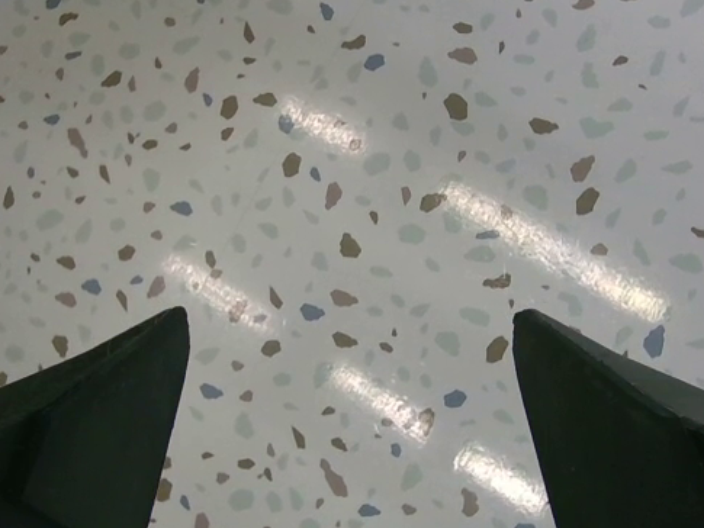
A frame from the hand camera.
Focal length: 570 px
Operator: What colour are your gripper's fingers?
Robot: Very dark, almost black.
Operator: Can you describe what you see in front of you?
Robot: I see a pale, shiny speckled surface scattered with brown, blue and grey-green flecks. Several bright streaks of light reflect off it. Two dark gripper fingers reach in from the lower left and lower right, with nothing held between them.
Operator: is pixel column 407, row 2 behind pixel column 578, row 493 depth-wise
Robot: Yes.
Operator: More than 100cm between the camera and the spot near column 350, row 345?
Robot: No.
Operator: Judging by depth only, is pixel column 125, row 295 nearer to the viewer than pixel column 588, row 250?
Robot: No.
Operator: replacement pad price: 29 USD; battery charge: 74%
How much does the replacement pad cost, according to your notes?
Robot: The replacement pad costs 29 USD.
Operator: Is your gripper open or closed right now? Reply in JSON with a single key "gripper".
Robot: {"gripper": "open"}
